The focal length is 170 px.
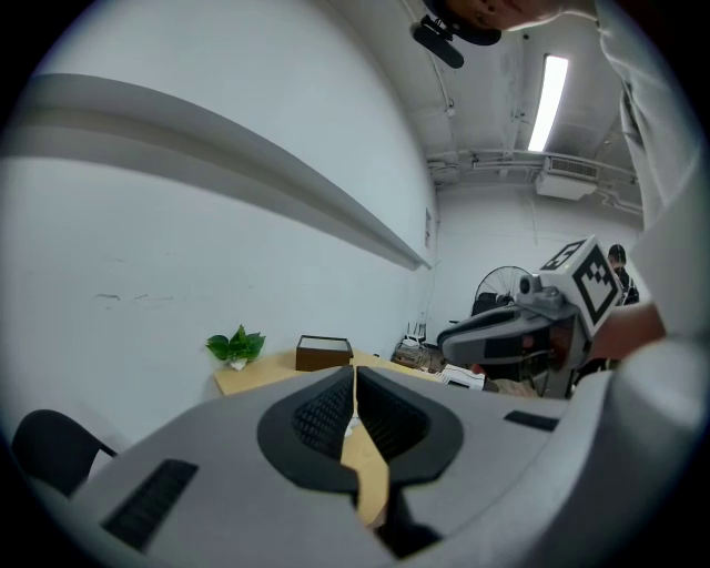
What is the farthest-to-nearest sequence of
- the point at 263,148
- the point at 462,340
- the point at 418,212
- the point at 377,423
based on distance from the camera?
the point at 418,212 → the point at 263,148 → the point at 462,340 → the point at 377,423

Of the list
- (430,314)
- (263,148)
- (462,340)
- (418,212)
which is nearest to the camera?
(462,340)

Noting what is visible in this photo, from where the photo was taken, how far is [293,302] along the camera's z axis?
74.2cm

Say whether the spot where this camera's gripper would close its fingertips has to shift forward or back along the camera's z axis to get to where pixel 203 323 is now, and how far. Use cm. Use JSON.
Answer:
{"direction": "forward", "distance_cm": 32.4}

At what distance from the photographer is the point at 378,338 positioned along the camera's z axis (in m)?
1.612

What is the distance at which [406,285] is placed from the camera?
2.181m

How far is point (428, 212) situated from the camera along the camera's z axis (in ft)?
8.035

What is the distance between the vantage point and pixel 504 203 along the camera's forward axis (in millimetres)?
2326

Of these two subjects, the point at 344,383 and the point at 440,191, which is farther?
the point at 440,191

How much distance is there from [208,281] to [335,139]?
78.2 centimetres

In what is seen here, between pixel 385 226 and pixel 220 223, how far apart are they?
0.980 metres

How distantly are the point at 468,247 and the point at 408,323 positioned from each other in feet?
5.916

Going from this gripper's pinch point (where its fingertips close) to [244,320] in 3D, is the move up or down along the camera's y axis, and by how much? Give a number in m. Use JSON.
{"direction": "down", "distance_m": 0.083}

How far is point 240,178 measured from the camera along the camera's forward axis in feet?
1.529

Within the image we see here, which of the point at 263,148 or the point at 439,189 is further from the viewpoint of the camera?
the point at 439,189

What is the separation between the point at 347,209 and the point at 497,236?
302.0cm

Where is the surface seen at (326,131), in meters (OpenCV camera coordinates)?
(-0.124, -0.661, 0.571)

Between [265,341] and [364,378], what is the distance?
2.254 ft

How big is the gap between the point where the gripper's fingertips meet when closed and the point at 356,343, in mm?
1221

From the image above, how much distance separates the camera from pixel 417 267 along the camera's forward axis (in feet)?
8.413

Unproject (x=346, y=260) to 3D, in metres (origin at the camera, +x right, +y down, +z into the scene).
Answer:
(-0.055, -0.150, 1.045)

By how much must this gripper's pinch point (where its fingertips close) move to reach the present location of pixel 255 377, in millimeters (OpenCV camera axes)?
(-352, 271, 373)

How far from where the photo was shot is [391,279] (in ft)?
5.565

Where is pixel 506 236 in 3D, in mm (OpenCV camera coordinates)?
(2671, -836, 2314)

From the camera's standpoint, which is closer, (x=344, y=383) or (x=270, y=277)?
(x=344, y=383)

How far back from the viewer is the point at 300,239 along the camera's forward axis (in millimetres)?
733

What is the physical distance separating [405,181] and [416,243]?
0.719m
